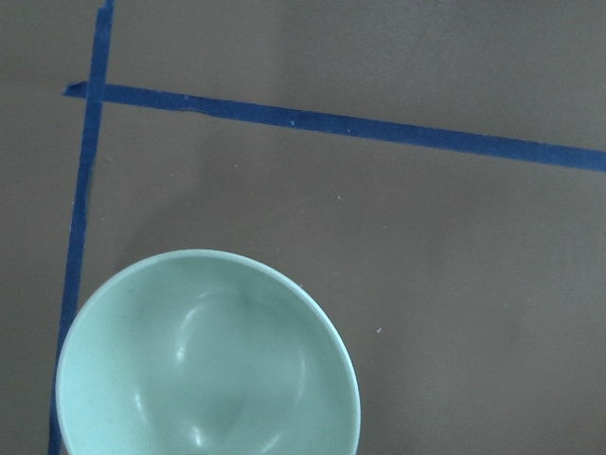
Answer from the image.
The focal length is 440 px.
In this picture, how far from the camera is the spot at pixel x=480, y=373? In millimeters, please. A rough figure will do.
Close to 230mm.

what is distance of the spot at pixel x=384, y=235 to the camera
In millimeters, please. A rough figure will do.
That's 231mm.

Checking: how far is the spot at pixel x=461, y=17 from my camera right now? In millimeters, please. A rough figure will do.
Approximately 220mm.

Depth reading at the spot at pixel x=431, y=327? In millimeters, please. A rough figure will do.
The camera is 231mm from the spot at pixel x=431, y=327.

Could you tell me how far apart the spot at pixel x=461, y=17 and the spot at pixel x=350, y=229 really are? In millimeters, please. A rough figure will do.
~121mm

